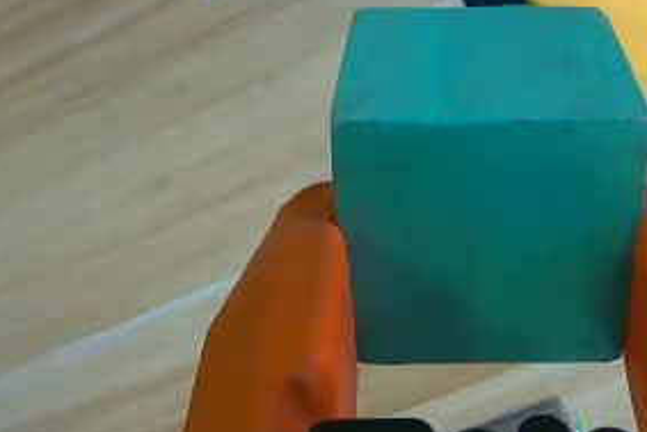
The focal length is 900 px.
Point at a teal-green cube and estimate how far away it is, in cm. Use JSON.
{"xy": [492, 129], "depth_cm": 11.3}
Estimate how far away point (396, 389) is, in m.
0.351
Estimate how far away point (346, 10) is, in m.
0.264
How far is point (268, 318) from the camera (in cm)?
10.5
